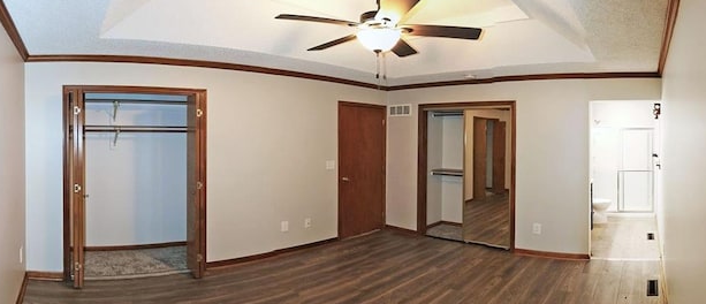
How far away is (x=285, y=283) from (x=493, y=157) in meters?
4.04

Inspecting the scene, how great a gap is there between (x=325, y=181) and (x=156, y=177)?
2170 mm

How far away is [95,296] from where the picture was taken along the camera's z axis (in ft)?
12.0

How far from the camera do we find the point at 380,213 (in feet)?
20.9

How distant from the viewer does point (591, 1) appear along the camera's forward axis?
2643 millimetres

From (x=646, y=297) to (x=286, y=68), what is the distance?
415 centimetres

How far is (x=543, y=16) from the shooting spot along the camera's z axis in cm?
362

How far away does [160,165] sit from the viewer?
548 cm

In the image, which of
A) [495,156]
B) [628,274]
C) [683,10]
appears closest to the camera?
[683,10]

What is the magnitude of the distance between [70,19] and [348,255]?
11.6 feet

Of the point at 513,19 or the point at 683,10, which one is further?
the point at 513,19

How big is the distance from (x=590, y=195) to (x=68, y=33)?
17.8ft

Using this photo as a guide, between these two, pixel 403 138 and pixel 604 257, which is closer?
pixel 604 257

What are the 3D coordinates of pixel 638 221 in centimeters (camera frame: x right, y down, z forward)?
(463, 113, 692)

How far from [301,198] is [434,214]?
2.35 meters

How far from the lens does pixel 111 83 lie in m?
4.04

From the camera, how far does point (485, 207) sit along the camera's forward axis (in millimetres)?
6650

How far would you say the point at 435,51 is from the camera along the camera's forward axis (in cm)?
481

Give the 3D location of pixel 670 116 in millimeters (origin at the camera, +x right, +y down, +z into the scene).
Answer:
(2308, -255, 3093)

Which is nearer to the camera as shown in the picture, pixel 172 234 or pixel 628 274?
pixel 628 274

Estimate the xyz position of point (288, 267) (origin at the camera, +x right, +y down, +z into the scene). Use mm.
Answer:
(-683, 1227, 4531)

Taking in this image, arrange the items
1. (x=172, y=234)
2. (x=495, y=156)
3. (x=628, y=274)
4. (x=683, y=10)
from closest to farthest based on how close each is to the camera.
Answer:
(x=683, y=10), (x=628, y=274), (x=172, y=234), (x=495, y=156)

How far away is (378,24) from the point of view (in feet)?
8.92
